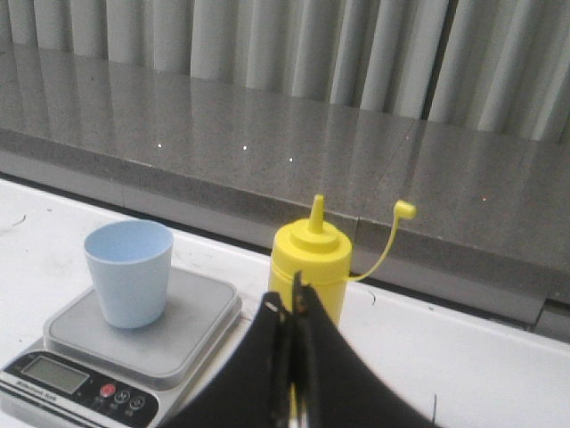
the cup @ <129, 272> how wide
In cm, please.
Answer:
About 6.4 centimeters
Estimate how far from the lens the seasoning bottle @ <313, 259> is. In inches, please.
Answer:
About 12.6 inches
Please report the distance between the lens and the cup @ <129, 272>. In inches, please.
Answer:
About 14.4 inches
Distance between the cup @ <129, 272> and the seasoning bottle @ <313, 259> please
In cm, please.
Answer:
About 15.6 centimeters
